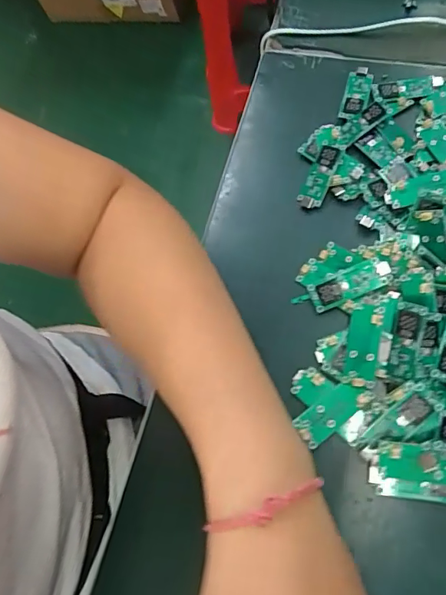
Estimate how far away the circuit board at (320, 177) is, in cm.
31.9
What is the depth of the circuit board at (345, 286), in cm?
28.4
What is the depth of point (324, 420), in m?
0.257
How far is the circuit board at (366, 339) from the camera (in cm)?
26.7
